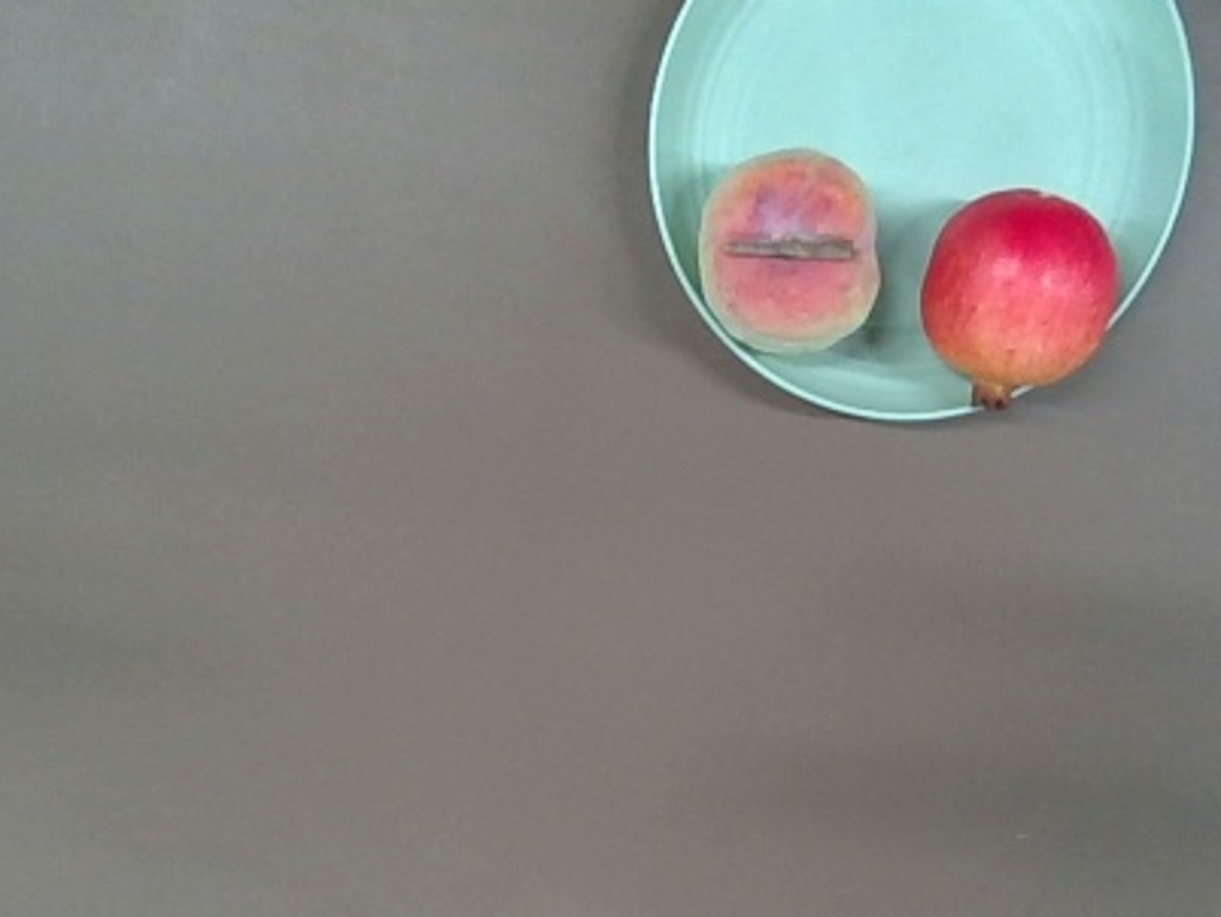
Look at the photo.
Q: Would the pomegranate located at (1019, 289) be too wide for fingers opened to 60 millimetres?
A: Yes.
Q: In the picture, would the pomegranate be moved right or left to get to the peach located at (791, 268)?
A: left
Q: As seen in the frame, should the pale green plate located at (964, 40) be carried up or down to reach the peach?
A: down
Q: Down or up in the picture: which way must the pale green plate located at (964, 40) go to end up at the pomegranate?
A: down
Q: Fingers open to 200 millimetres. Is the peach narrow enough for them?
A: Yes.
Q: which way must the pale green plate located at (964, 40) travel sideways to end up centred in the photo?
A: left
